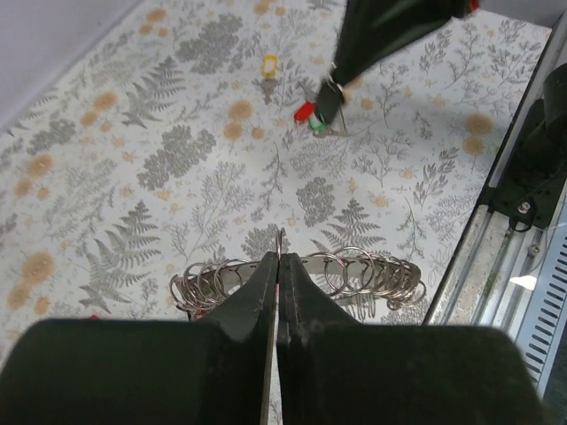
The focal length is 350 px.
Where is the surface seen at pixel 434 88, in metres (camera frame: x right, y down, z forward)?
(0.231, -0.200, 0.529)

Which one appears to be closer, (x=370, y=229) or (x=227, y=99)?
(x=370, y=229)

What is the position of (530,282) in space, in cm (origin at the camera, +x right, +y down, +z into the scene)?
(29.0, 7.8, 40.3)

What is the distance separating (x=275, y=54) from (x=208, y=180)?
0.259 m

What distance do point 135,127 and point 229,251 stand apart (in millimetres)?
271

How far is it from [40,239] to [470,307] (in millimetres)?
574

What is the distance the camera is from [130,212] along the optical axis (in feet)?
1.596

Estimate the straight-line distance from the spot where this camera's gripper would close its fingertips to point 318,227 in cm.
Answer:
30.7

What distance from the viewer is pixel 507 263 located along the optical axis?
0.415m

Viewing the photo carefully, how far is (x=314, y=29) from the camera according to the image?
0.603 m

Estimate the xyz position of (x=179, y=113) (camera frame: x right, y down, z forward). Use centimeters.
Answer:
(-17.0, -16.6, 55.1)

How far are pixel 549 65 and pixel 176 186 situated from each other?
598 mm

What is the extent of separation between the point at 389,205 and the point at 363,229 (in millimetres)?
49

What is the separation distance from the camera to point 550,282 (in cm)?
40.1

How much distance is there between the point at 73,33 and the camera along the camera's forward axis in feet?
2.039

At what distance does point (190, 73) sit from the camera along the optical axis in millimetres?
585

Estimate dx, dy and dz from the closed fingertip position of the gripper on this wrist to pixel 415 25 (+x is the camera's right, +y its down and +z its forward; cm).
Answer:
(8.9, -14.4, 7.4)

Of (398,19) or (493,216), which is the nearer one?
(398,19)

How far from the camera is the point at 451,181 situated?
46.5cm

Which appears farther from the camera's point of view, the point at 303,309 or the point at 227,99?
the point at 227,99

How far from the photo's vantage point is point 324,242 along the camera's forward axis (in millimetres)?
444

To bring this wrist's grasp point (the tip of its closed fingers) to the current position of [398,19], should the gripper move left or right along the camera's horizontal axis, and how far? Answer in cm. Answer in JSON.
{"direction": "right", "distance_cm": 7.6}

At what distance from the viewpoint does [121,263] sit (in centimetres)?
45.7

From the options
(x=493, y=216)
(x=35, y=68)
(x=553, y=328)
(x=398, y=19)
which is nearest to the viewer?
(x=398, y=19)

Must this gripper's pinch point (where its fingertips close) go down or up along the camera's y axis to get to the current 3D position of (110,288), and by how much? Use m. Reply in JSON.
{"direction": "down", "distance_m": 0.074}

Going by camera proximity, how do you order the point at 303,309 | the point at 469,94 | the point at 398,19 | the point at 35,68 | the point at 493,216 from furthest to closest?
the point at 35,68
the point at 469,94
the point at 493,216
the point at 398,19
the point at 303,309

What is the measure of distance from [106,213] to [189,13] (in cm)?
42.1
